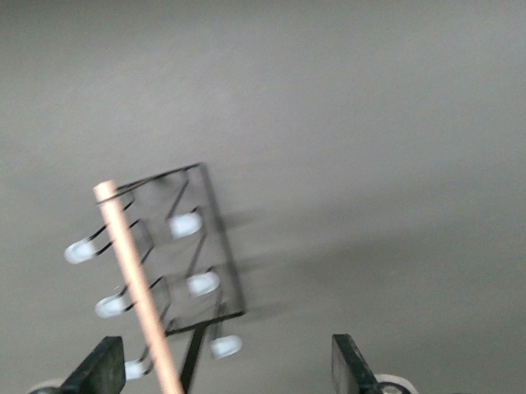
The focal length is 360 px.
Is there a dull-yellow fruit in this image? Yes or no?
no

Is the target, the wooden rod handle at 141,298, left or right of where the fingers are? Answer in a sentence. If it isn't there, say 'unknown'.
To bring the tool in line with the wooden rod handle at 141,298, nudge it left.

